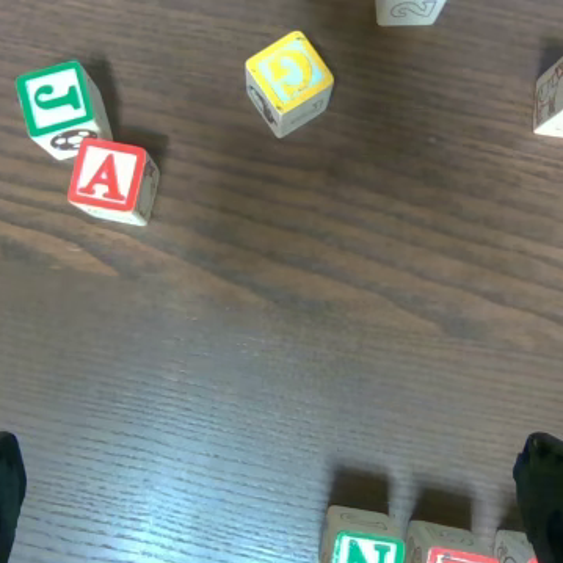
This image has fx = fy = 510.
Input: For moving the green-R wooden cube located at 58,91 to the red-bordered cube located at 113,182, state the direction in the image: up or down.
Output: down
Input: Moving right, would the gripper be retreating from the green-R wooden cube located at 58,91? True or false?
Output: true
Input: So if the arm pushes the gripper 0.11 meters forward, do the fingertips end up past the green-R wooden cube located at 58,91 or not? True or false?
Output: false
